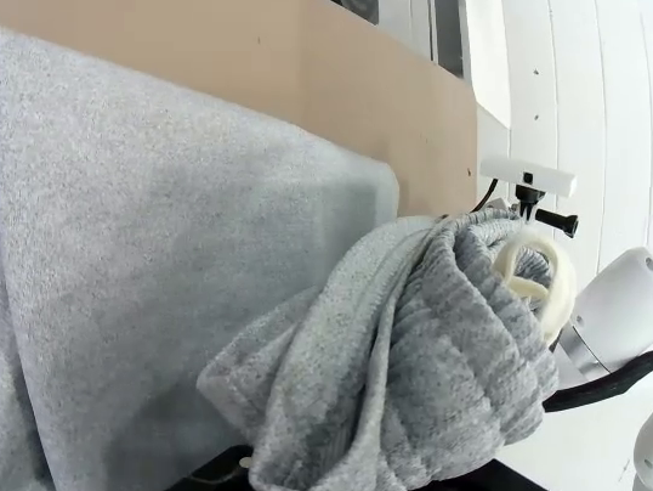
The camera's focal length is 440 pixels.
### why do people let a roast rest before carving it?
resting helps the meat hold on to its juices when it's cut.

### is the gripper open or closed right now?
can't tell, its jaws are hidden

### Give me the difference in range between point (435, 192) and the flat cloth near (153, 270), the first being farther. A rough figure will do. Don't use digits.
thirty-three centimetres

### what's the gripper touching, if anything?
looks like grey fabric

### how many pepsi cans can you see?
none

